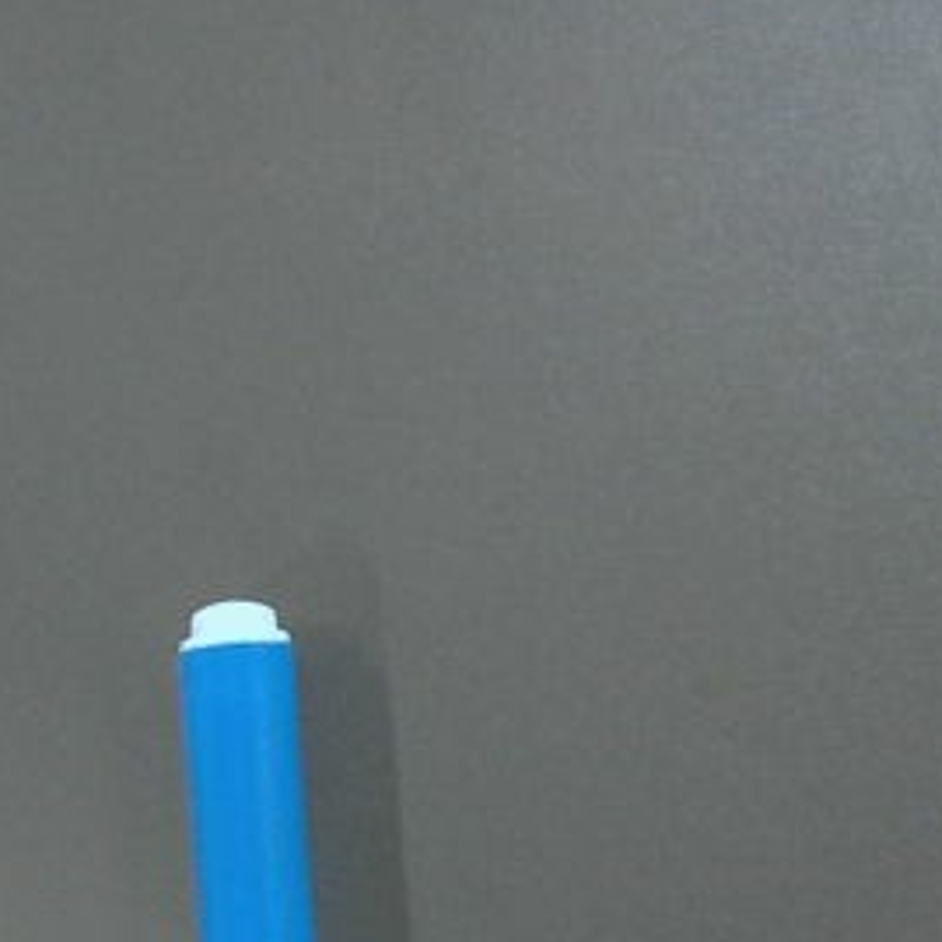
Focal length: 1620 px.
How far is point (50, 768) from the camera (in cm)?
23.5
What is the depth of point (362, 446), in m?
0.240
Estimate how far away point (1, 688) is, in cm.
23.9
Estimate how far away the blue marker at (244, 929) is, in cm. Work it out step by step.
True size ≈ 1.5 cm
Endpoints: (202, 933), (314, 925)
Size in pixels = √((314 - 202)² + (933 - 925)²) = 112 px
Depth = focal length × true size / size in pixels = 1620 × 1.5 / 112 = 21.7 cm
